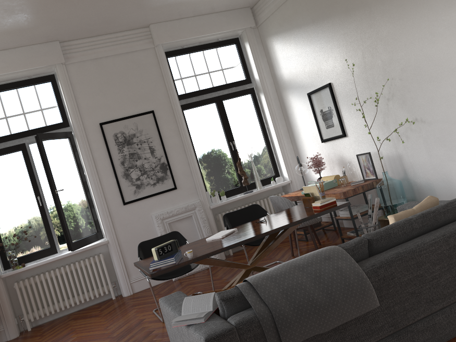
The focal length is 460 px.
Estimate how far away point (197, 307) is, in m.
2.858
